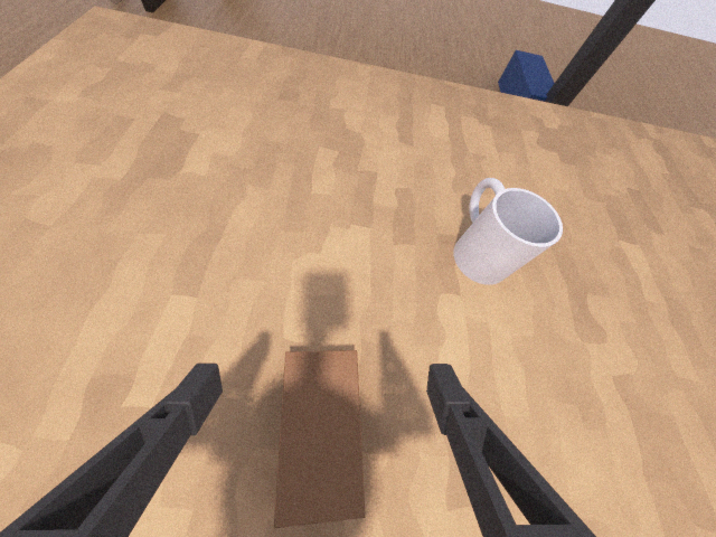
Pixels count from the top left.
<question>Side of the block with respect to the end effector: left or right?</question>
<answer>Left</answer>
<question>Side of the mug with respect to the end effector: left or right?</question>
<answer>Right</answer>
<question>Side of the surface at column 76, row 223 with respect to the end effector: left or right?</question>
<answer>Left</answer>
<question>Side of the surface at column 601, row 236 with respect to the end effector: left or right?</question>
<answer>Right</answer>
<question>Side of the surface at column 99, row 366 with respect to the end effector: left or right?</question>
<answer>Left</answer>
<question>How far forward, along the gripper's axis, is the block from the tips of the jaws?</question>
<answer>Roughly 48 mm</answer>
